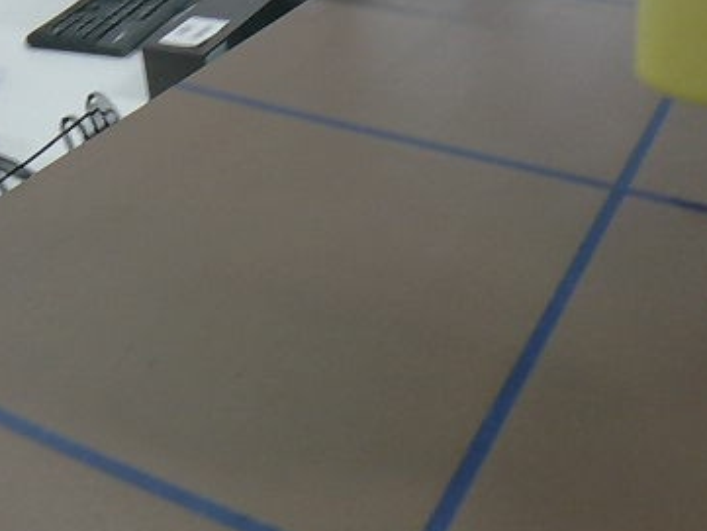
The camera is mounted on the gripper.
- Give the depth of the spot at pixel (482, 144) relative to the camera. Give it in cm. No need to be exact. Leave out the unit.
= 74
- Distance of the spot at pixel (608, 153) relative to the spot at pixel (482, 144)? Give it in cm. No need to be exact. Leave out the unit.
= 10
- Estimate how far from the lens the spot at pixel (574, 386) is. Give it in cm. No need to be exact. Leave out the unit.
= 51
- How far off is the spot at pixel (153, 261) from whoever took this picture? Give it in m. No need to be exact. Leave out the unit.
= 0.60
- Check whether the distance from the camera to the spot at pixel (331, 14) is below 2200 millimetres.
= Yep.
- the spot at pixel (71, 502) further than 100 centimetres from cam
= Nope.
